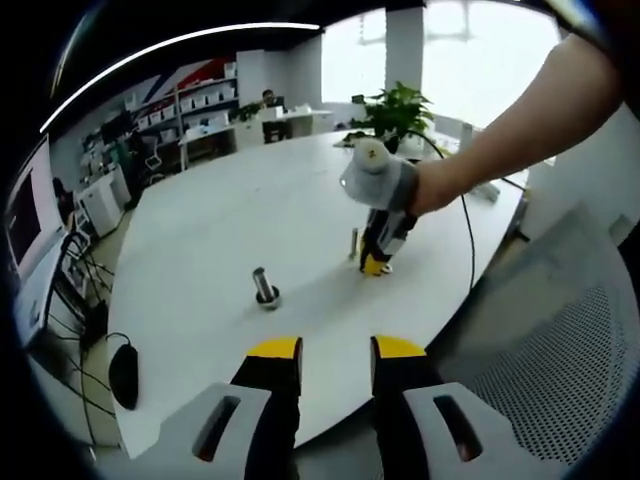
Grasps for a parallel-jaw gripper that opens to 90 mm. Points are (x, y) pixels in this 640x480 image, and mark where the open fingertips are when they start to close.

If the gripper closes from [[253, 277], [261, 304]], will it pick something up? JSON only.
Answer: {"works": true}

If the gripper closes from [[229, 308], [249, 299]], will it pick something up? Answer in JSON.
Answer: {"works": false, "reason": "misses"}

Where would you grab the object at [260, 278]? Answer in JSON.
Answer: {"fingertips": [[249, 292], [280, 284]]}

